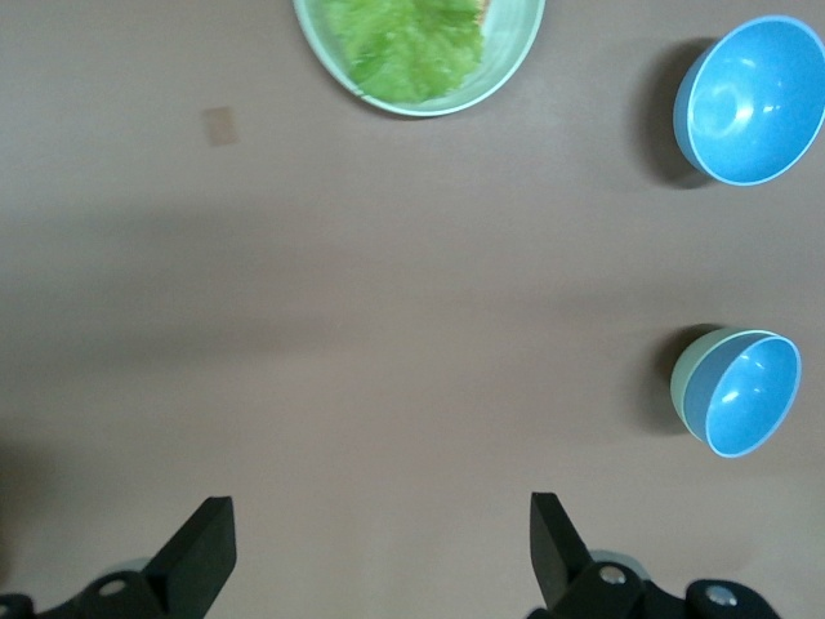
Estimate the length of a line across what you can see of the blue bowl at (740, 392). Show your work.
Physical size ≈ 13.4 cm
Edge pixels: (702, 440), (784, 337)
Size in the image = √((784 − 702)² + (440 − 337)²) = 132 px
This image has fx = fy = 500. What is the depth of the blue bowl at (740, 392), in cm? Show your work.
Depth = focal length × physical size ÷ size in the image = 500 × 13.4 ÷ 132 = 50.8 cm
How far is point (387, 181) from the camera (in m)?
0.450
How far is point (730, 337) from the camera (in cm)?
49.7
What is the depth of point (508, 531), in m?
0.594
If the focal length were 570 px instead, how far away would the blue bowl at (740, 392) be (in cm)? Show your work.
Depth = focal length × physical size ÷ size in the image = 570 × 13.4 ÷ 132 = 57.9 cm
